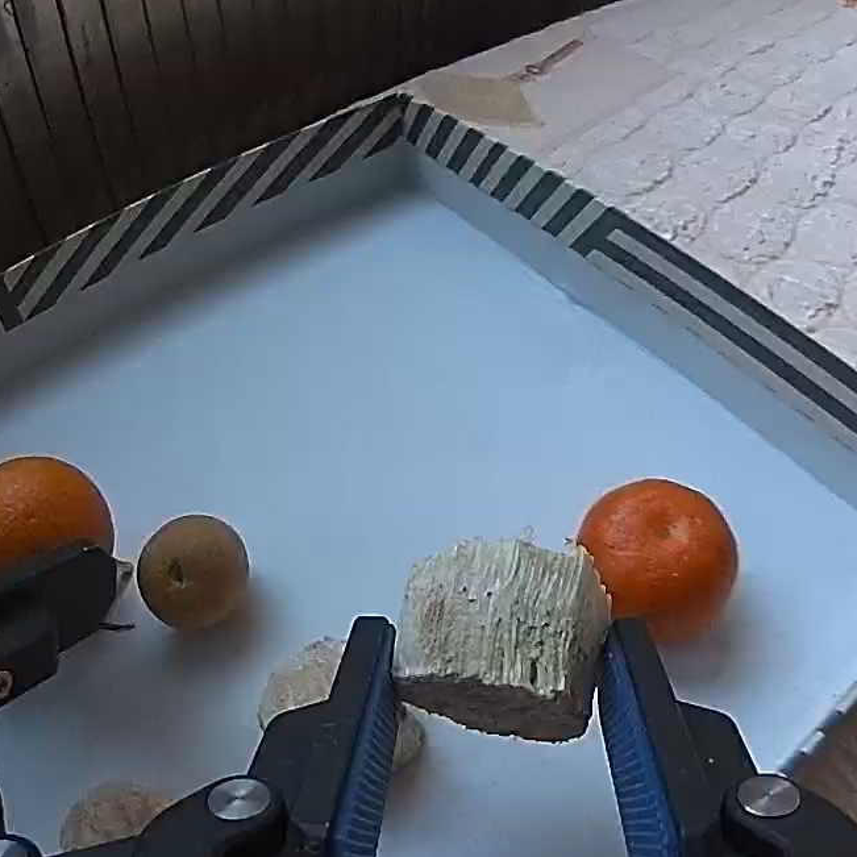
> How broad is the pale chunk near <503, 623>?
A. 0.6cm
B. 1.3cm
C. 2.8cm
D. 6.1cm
C
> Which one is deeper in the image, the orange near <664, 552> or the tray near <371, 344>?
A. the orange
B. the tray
B
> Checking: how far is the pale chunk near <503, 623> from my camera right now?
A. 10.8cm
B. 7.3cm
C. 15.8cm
A
